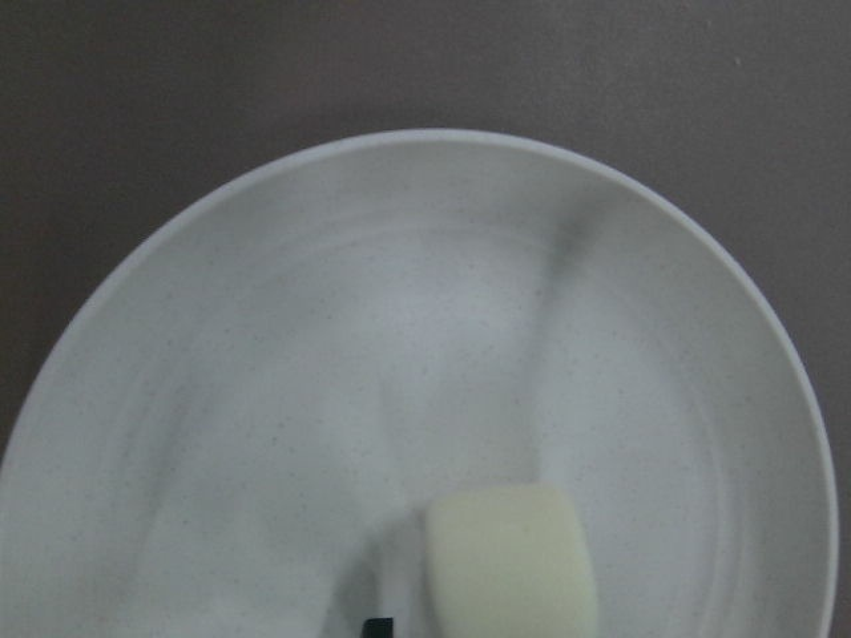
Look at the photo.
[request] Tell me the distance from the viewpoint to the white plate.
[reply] about 156 millimetres
